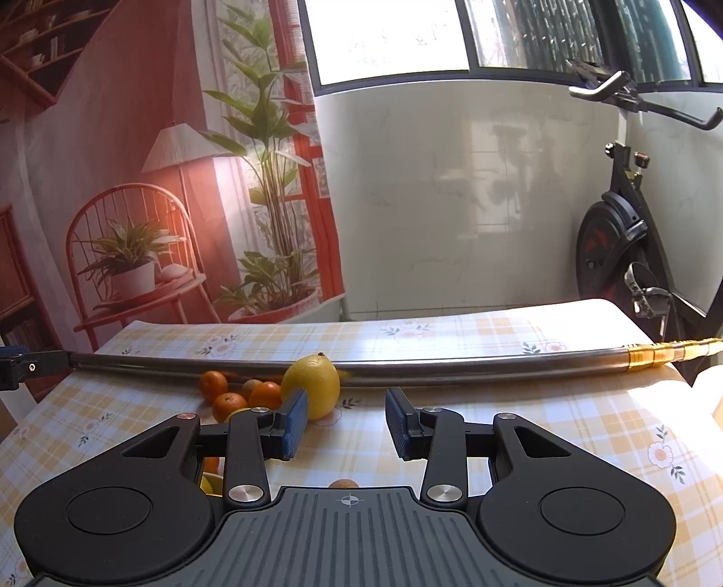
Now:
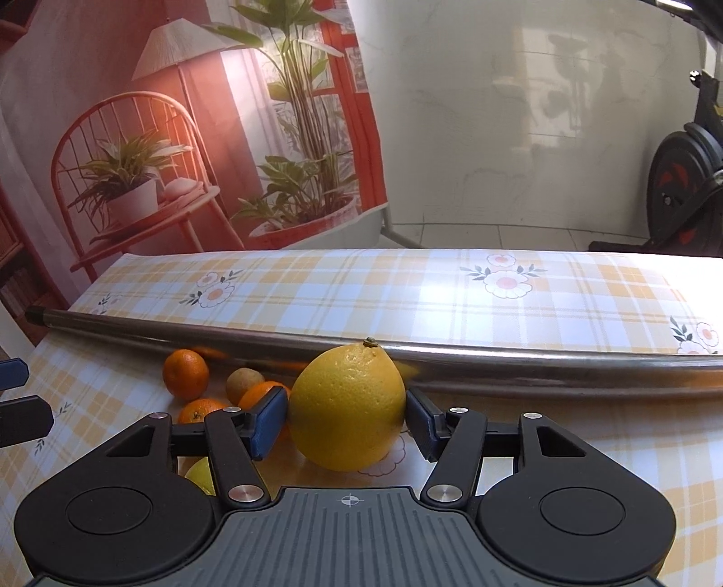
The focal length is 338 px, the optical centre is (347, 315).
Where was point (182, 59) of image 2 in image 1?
[182, 160]
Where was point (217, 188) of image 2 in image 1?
[204, 276]
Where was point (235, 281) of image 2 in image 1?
[235, 340]
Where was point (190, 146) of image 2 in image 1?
[184, 237]
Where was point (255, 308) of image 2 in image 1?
[251, 355]
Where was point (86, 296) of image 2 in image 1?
[106, 348]
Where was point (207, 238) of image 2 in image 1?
[193, 317]
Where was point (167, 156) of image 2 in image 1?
[165, 244]
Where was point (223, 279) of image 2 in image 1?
[226, 339]
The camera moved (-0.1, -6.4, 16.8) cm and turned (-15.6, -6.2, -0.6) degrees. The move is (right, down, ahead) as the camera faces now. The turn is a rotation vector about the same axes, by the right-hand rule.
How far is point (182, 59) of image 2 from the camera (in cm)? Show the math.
Same point in image 1: (182, 160)
Lens distortion: too large to triangulate
Depth by eye ≈ 54.8 cm
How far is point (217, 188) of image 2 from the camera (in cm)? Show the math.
Same point in image 1: (204, 276)
Lens distortion: too large to triangulate
Depth by eye ≈ 78.5 cm
